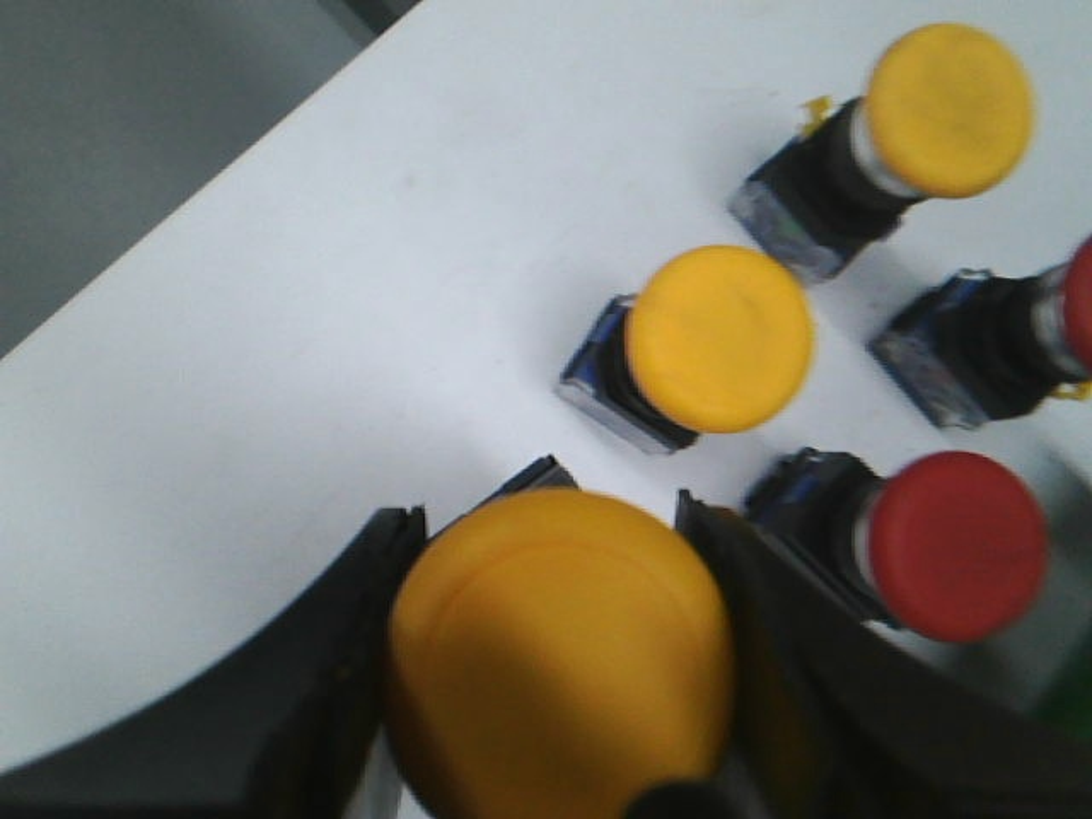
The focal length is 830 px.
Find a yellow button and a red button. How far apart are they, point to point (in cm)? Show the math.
Yellow button: pixel (558, 681), depth ~ 8.9 cm
Red button: pixel (958, 533), depth ~ 16.5 cm
Difference across the image ~ 7.9 cm
Depth difference = 16.5 - 8.9 = 7.6 cm
Total distance = sqrt(difference across the image**2 + depth difference**2) = sqrt(7.9**2 + 7.6**2) = 11.0 cm
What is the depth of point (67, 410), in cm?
21.0
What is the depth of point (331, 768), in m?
0.076
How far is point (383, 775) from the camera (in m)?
0.096
